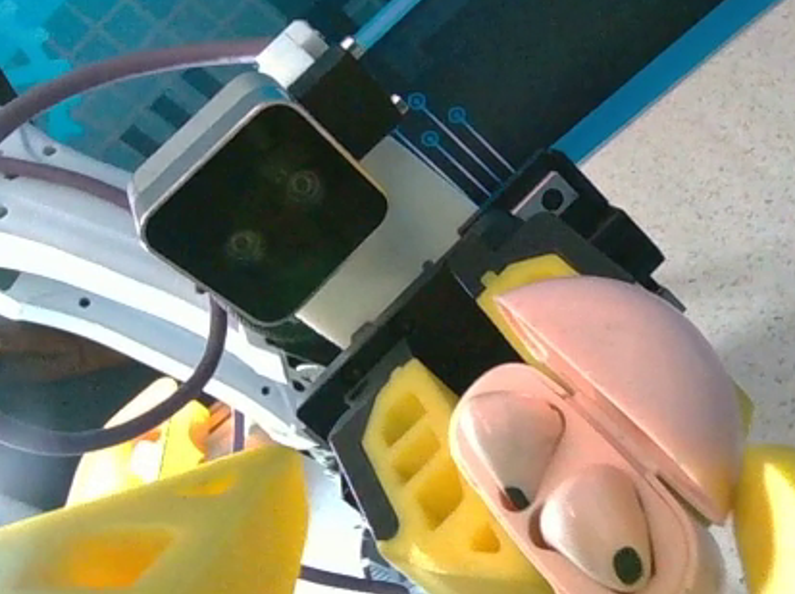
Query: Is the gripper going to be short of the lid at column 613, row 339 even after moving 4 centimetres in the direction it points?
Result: no
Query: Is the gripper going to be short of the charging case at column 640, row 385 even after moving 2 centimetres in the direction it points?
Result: no
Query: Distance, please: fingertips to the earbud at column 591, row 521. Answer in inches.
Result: I estimate 0.5 inches.
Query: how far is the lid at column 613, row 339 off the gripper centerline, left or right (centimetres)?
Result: 1.3 centimetres to the right or so.
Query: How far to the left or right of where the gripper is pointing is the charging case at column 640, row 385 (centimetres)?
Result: About 1.6 centimetres to the right.
